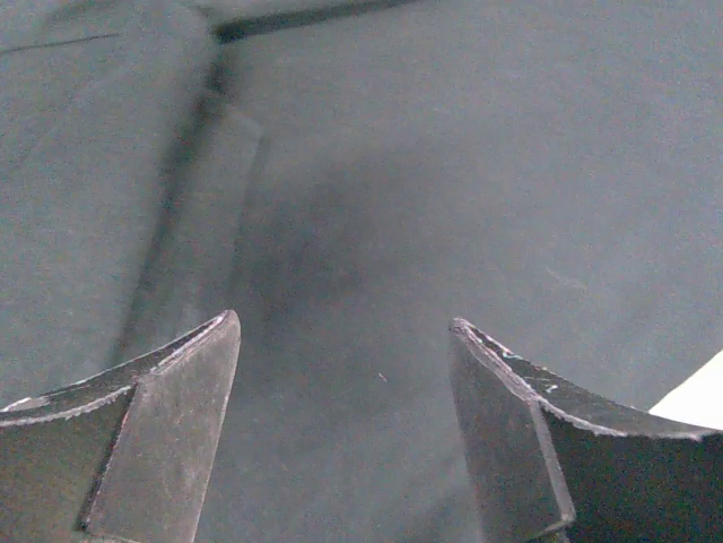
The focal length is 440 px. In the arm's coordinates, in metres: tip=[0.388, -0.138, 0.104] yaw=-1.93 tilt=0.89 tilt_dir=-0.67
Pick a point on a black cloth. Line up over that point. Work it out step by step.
Black cloth: at (402, 169)
Where the gripper would land: (290, 300)
Gap right in the image: about 0.062 m
Gap up in the image: about 0.071 m
Image right, in the arm's axes = (cos(yaw), sin(yaw)) = (cos(-1.93), sin(-1.93)) = (-0.352, -0.936)
Image up, in the arm's axes = (-sin(yaw), cos(yaw)) = (0.936, -0.352)
Move = gap right * image right + gap up * image up = 0.062 * (-0.352, -0.936) + 0.071 * (0.936, -0.352) = (0.045, -0.083) m
New position = tip + move = (0.388, -0.138) + (0.045, -0.083) = (0.433, -0.221) m
Length of the move = sqrt(0.045^2 + (-0.083)^2) = 0.094 m
Lined up to begin with (within 0.02 m)? 0.094 >= 0.02, so no
